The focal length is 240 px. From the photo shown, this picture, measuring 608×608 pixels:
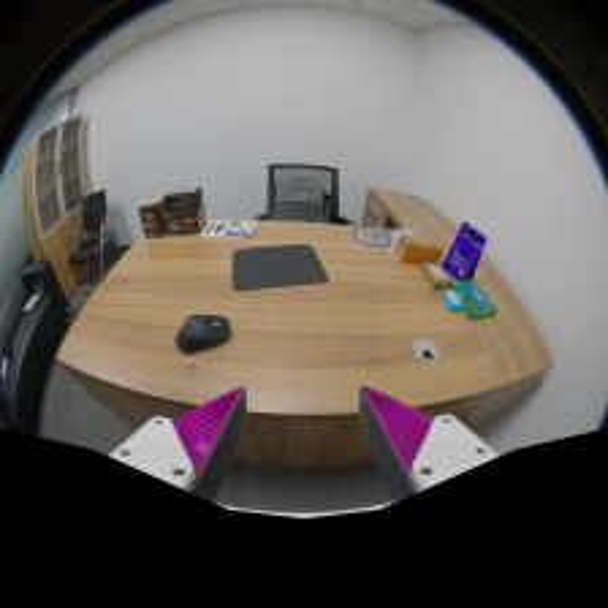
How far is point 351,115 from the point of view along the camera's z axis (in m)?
1.41

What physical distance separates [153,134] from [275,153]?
1.19 m

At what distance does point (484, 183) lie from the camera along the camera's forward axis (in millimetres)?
874

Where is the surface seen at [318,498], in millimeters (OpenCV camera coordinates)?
(65, 868, 781)

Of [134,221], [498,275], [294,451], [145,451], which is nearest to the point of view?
[145,451]

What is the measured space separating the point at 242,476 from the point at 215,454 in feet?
3.47

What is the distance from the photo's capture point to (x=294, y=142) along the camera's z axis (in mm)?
1579

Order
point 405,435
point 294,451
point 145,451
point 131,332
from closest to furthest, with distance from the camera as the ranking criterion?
point 145,451 < point 405,435 < point 131,332 < point 294,451

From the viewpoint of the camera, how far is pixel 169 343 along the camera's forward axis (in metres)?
0.44

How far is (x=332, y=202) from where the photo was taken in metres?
1.30

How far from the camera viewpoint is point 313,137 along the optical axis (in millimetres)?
1550

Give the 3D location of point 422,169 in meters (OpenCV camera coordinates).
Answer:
(0.962, -1.090, 1.539)

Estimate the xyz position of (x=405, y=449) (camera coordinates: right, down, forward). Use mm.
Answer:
(45, 65, 84)

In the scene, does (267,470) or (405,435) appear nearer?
(405,435)

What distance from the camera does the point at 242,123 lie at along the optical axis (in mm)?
1435

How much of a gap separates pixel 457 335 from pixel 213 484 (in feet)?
2.09

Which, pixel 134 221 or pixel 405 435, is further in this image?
pixel 134 221

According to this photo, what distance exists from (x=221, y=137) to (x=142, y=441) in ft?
6.88

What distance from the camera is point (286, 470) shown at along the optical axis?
0.88 meters

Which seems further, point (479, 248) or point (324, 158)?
point (324, 158)

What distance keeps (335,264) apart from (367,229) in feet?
1.11

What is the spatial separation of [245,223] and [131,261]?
0.46 metres

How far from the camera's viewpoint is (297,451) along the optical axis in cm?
61.2
